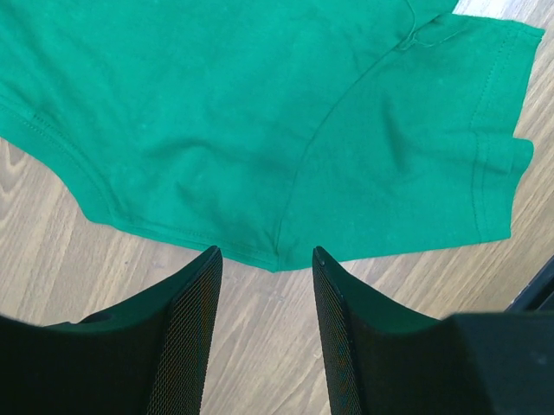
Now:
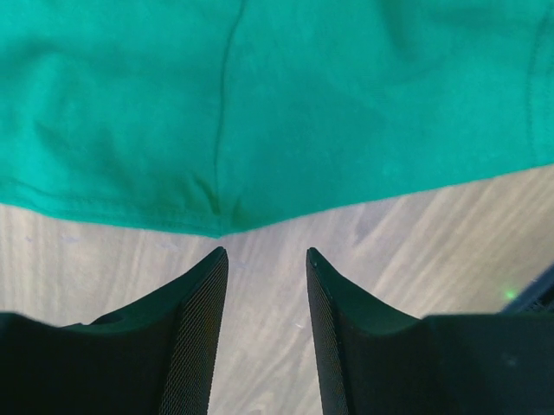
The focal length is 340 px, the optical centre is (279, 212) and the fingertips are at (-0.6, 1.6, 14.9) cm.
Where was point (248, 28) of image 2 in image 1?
[316, 146]
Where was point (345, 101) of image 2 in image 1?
[367, 191]
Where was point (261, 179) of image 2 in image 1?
[309, 234]
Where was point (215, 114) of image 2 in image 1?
[287, 190]
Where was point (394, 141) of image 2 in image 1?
[395, 218]
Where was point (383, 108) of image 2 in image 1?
[389, 198]
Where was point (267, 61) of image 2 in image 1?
[323, 164]
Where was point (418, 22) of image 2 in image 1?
[410, 153]
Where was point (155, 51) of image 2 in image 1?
[261, 152]
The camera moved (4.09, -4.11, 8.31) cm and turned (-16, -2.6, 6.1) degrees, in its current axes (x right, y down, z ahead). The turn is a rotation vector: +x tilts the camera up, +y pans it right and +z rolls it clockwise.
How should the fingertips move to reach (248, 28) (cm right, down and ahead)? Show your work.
In image 1: (316, 146)
Lens distortion: small
Without the rotation = (316, 146) rotated by (16, 2.6, -6.1) degrees = (323, 33)
Parallax in x = 323 - 248 = 75 px
Pixels from centre = 323 - 279 = 44 px
Depth = (focal length * move right - pixels from centre * move ahead) / parallax = (340 * 4.09 - 44 * 8.31) / 75 = (1390.6 - 365.64) / 75 = 1024.96 / 75 = 13.7 cm
Right of the camera: about -1.3 cm
Down from the camera: about -7.6 cm
From the fingertips = (right, down, depth) - fingertips = (-1.3, -7.6, 13.7) - (-0.6, 1.6, 14.9) = (-0.7, -9.2, -1.2) cm
Between the fingers? no
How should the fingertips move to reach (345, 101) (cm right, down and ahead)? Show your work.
In image 1: (367, 191)
Lens distortion: small
Without the rotation = (367, 191) rotated by (16, 2.6, -6.1) degrees = (382, 79)
Parallax in x = 382 - 345 = 37 px
Pixels from centre = 382 - 279 = 103 px
Depth = (focal length * move right - pixels from centre * move ahead) / parallax = (340 * 4.09 - 103 * 8.31) / 37 = (1390.6 - 855.93) / 37 = 534.67 / 37 = 14.5 cm
Right of the camera = (x - centre x) * depth / focal length = (345 - 279) * 14.5 / 340 = 2.8 cm
Down from the camera = (y - centre y) * depth / focal length = (101 - 212) * 14.5 / 340 = -4.7 cm
From the fingertips = (right, down, depth) - fingertips = (2.8, -4.7, 14.5) - (-0.6, 1.6, 14.9) = (3.4, -6.3, -0.4) cm
Between the fingers? no
